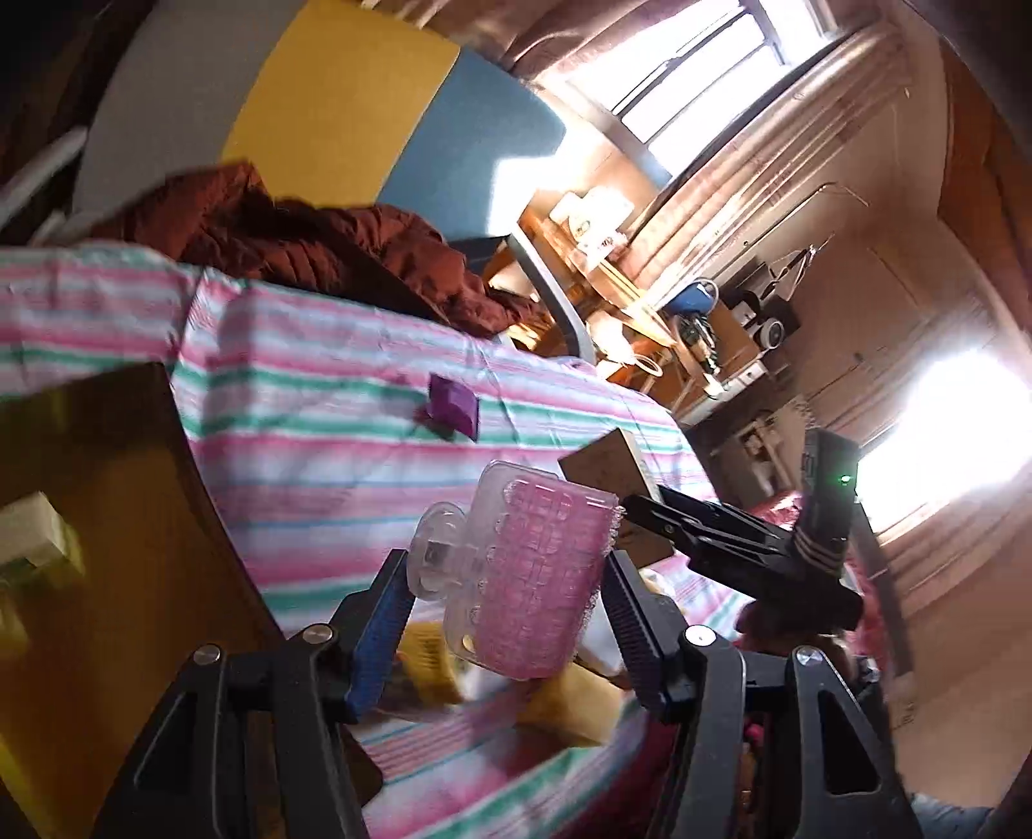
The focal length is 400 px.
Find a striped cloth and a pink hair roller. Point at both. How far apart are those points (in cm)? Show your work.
Striped cloth: pixel (311, 414), depth ≈ 28.6 cm
Pink hair roller: pixel (535, 580), depth ≈ 10.6 cm
Gap in the image plane ≈ 17.5 cm
Depth gap = 28.6 - 10.6 = 18.0 cm
Total distance = √(gap in the image plane² + depth gap²) = √(17.5² + 18.0²) = 25.1 cm
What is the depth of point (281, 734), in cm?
4.5
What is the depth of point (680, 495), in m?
0.293
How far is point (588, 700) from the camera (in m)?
0.252
